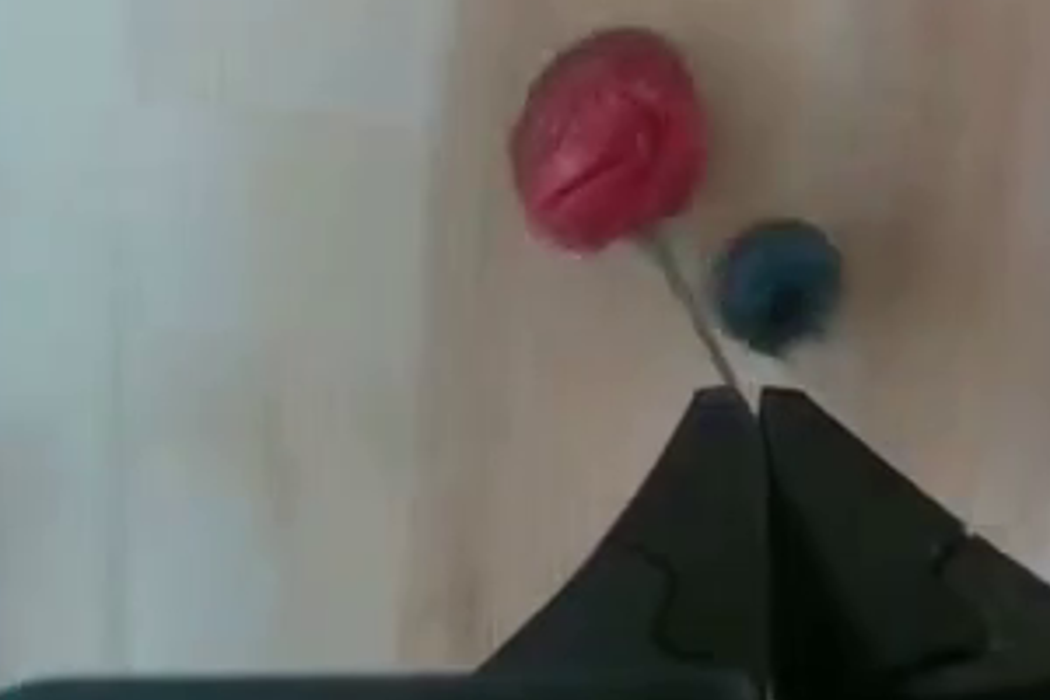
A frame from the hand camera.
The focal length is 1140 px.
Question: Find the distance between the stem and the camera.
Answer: The depth is 13.3 cm.

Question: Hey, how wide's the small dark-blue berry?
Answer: It's about 1.4 cm across.

